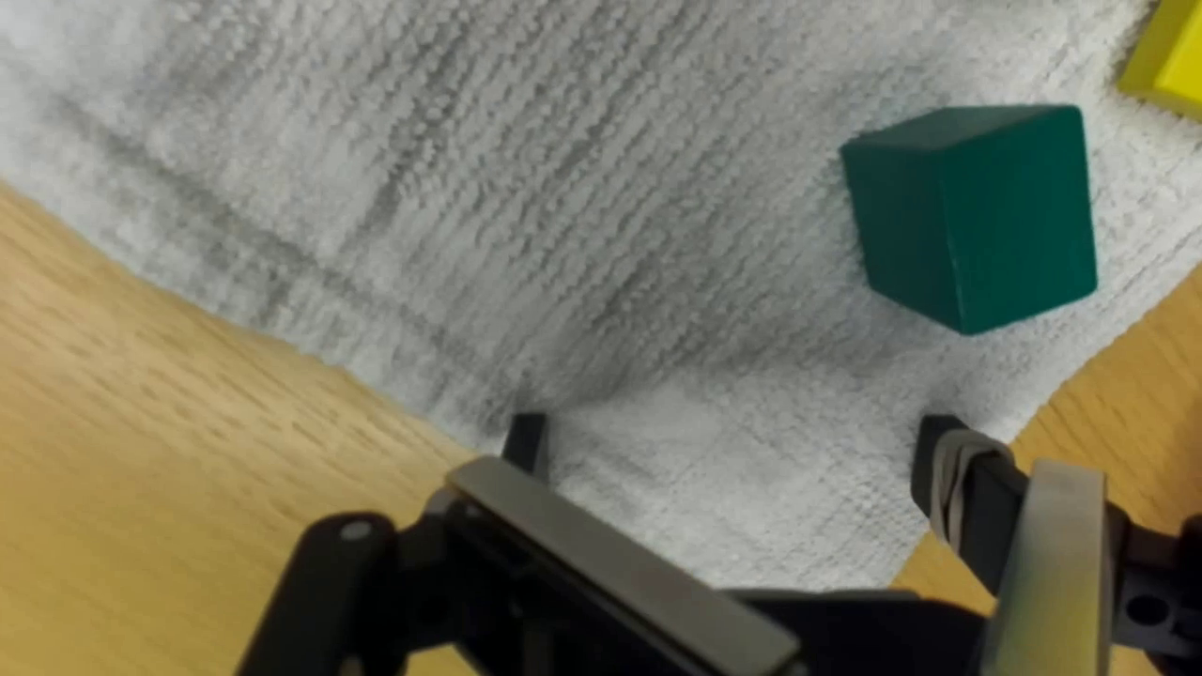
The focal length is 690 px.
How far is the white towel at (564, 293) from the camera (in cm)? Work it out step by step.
Real size ≈ 20.8 cm
Opposite edges: (180, 293), (1165, 293)
Size in pixels = 1165 - 180 = 985 px
Distance = focal length * real size / size in pixels = 690 * 20.8 / 985 = 14.6 cm
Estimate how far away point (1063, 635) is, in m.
0.077
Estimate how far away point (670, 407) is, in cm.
15.7
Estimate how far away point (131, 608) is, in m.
0.173
